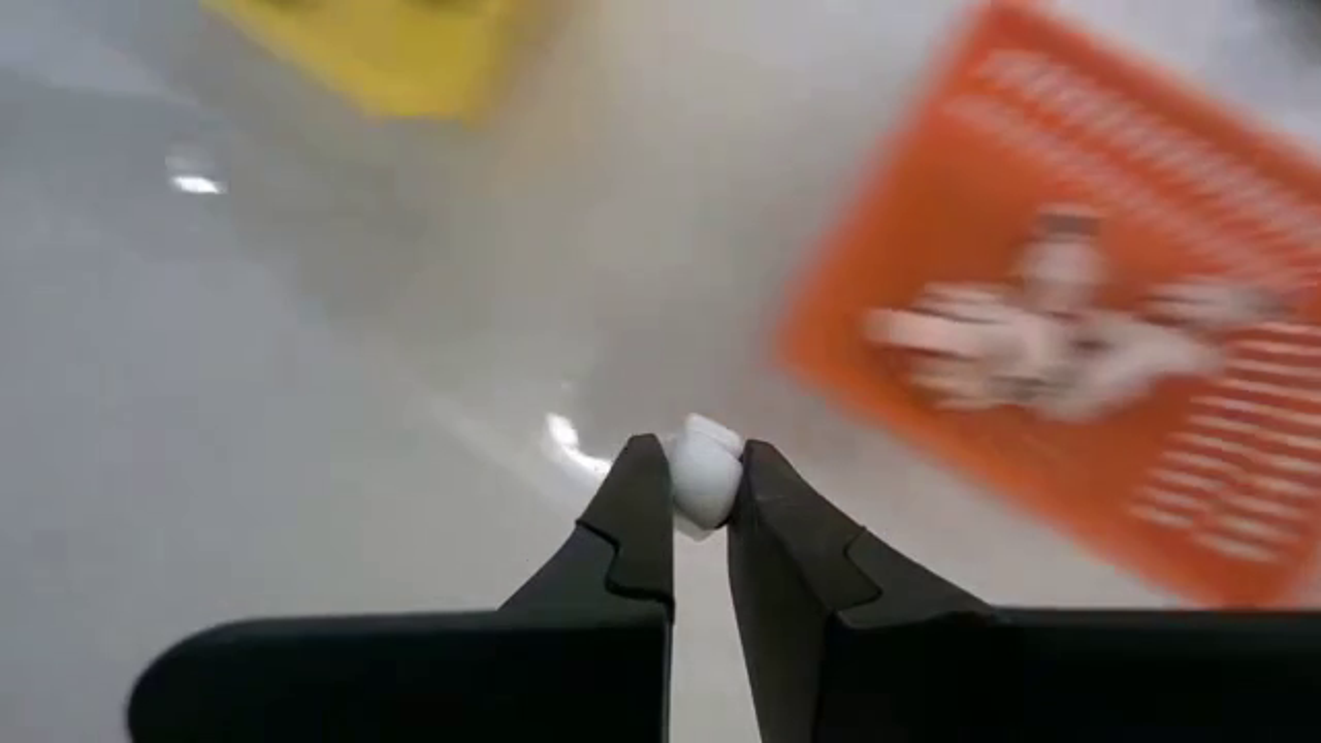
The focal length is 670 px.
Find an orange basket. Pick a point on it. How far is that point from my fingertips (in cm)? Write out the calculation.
Where the fingertips would meet: pixel (723, 481), depth ≈ 10.9 cm
Orange basket: pixel (1177, 483), depth ≈ 21.7 cm
Ahead = object depth − fingertip depth = 21.7 − 10.9 = 10.8 cm
Right of the fingertips ≈ 16.0 cm
Down from the fingertips ≈ 2.0 cm
Straight-line distance = √(ahead² + right² + down²) = √(10.8² + 16.0² + 2.0²) = 19.4 cm
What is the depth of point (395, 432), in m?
0.247
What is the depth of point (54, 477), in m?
0.259
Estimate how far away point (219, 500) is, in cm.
25.3
